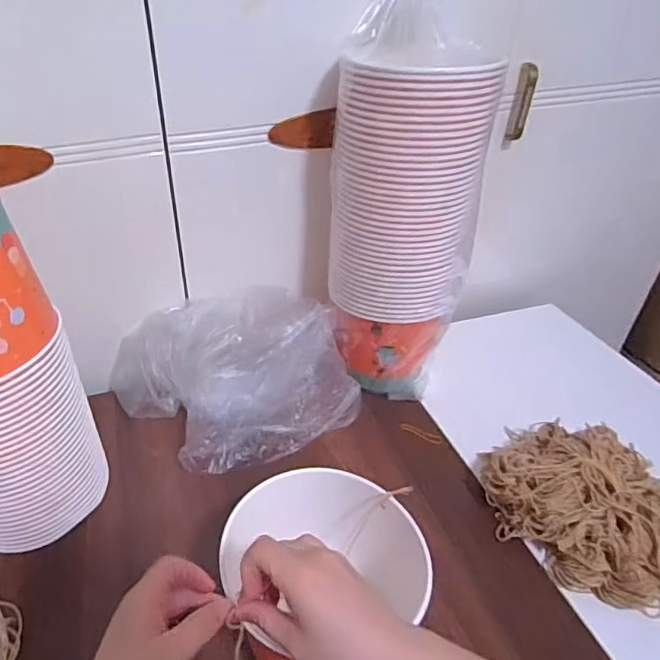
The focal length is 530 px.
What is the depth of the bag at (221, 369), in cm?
69.9
